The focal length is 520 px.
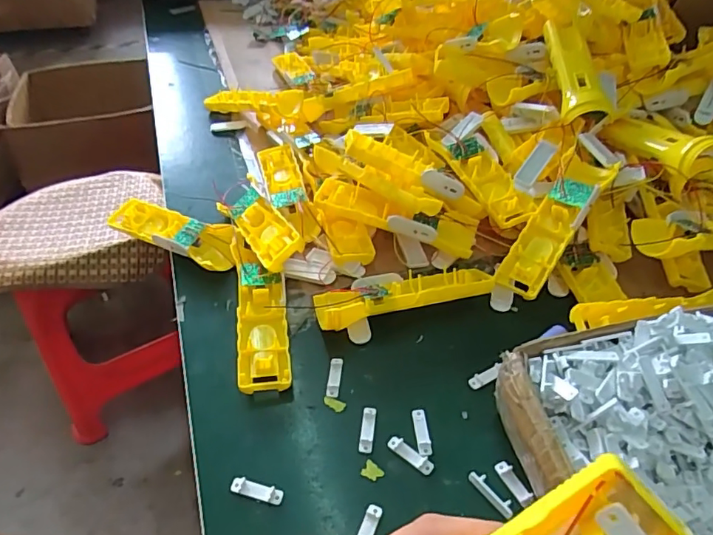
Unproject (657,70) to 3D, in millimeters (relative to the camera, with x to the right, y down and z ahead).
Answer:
(351, -229, 610)

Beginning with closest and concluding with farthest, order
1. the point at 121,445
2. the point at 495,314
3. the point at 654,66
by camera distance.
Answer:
the point at 495,314
the point at 654,66
the point at 121,445

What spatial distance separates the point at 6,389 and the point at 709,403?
1452 millimetres

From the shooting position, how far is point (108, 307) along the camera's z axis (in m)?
1.50

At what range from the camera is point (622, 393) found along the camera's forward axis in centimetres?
34.9

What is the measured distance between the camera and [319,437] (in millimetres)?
403

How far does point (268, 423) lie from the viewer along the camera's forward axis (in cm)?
41.5

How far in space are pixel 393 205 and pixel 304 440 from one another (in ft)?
0.76

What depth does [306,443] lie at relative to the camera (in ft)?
1.31

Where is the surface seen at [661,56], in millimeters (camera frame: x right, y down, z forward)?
(356, -246, 610)

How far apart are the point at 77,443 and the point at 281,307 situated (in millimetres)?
979

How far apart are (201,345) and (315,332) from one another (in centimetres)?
10.1

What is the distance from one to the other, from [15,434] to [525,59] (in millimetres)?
1307

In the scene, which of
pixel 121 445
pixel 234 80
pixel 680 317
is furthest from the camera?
pixel 121 445

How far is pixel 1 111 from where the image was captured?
1.44 meters

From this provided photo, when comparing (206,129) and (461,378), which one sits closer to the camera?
(461,378)

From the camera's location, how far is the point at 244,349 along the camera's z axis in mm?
443

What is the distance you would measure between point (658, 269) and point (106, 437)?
1164 millimetres

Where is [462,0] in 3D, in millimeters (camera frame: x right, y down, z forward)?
(142, -355, 697)

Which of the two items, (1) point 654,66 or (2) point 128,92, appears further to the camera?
(2) point 128,92

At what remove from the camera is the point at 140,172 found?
1172 mm

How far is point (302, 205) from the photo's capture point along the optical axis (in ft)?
1.83

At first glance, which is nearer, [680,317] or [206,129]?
[680,317]
